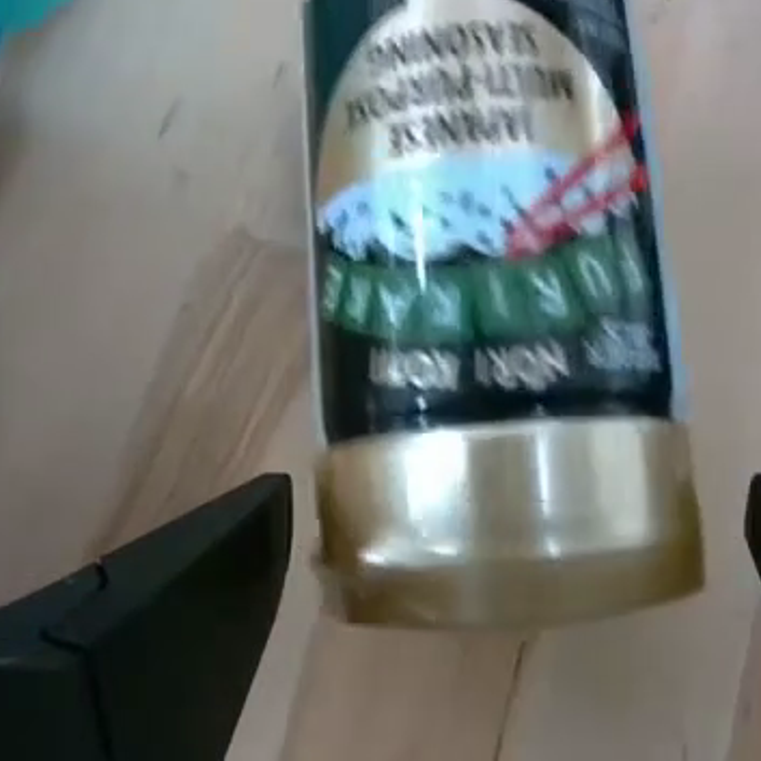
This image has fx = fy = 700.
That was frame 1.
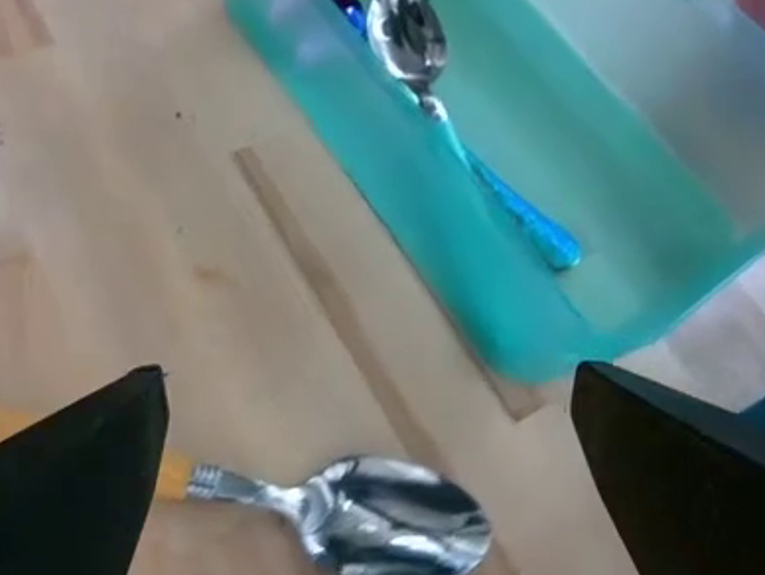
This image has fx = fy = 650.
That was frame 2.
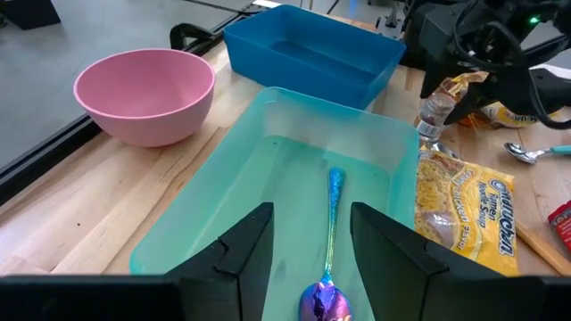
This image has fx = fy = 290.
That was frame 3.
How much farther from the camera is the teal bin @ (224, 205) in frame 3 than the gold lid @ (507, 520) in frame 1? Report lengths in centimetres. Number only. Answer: 22
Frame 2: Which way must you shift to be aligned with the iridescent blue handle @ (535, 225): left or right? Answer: right
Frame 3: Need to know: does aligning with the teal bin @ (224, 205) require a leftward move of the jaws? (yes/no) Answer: yes
